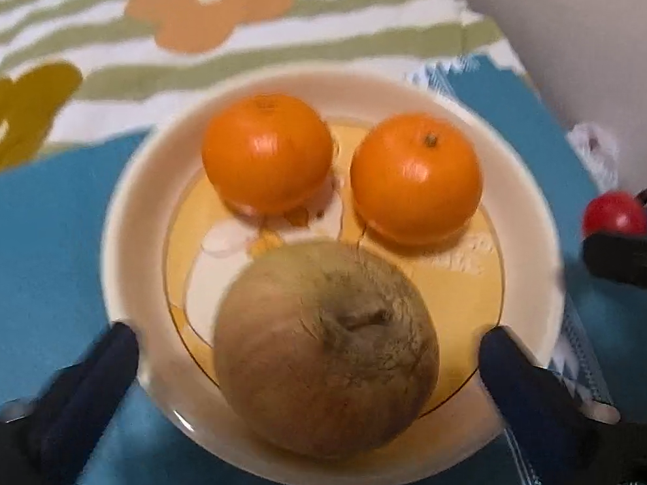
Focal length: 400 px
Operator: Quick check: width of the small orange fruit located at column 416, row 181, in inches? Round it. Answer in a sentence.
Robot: Width-wise, the small orange fruit located at column 416, row 181 comes in at 2 inches.
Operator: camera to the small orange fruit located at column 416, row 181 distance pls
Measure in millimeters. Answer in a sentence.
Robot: From the lens, the small orange fruit located at column 416, row 181 is about 156 millimeters away.
